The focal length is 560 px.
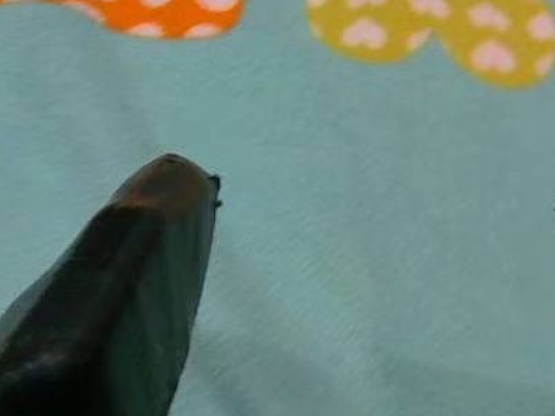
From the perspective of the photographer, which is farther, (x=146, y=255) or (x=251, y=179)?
(x=251, y=179)

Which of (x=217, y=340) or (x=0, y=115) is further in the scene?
(x=0, y=115)

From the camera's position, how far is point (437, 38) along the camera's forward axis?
26.0cm

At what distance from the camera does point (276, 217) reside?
0.210 m

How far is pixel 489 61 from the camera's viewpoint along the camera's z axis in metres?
0.254

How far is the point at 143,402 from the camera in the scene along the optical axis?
0.075m

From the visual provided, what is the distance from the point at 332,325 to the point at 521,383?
0.065 metres

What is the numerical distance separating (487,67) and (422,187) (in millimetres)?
79

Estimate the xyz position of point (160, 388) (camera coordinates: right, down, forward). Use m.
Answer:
(-0.015, 0.024, 0.080)

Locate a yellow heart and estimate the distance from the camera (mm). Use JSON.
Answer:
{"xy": [433, 6], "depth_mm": 271}

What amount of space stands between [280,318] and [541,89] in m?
0.162

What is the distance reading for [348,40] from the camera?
0.257 meters

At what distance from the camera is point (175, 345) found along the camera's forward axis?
86 millimetres

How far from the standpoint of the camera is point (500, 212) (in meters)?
0.215

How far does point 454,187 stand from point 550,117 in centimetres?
6.5

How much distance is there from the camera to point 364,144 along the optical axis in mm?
228

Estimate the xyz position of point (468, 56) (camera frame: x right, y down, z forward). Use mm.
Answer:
(90, -72, 255)

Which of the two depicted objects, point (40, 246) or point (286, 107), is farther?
point (286, 107)
